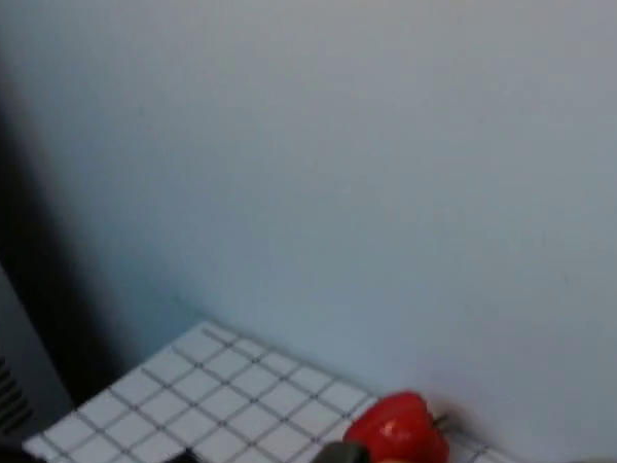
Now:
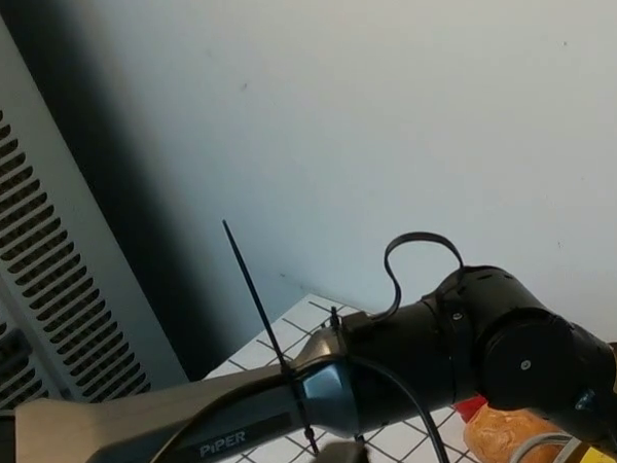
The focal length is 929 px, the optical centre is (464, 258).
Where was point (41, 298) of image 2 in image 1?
out of view
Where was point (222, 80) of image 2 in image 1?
[115, 97]
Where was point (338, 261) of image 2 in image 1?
[234, 293]
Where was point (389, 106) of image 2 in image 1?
[293, 150]
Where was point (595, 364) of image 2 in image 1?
moved
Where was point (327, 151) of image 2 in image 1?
[226, 185]
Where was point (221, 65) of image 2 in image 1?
[115, 82]
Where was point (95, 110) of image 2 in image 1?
out of view
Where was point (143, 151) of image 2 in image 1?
[29, 155]
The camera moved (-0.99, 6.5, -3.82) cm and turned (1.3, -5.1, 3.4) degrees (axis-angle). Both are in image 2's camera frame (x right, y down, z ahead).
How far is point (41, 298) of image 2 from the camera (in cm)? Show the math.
Same point in image 1: out of view, so can't triangulate
Depth ≈ 109.2 cm
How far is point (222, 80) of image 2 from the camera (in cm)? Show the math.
Same point in image 1: (115, 97)
Lens distortion: small
With the camera's turn undone = (115, 97) rotated by (-1.3, 5.1, -3.4) degrees = (200, 141)
Disparity in y = 141 - 80 = 61 px
Pixels from centre = 141 - 258 = -117 px
Depth = (focal length · move down - pixels from centre · move ahead) / disparity = (929 · 6.5 - (-117) · (-3.82)) / 61 = (6038.5 - 446.94) / 61 = 5591.56 / 61 = 91.7 cm
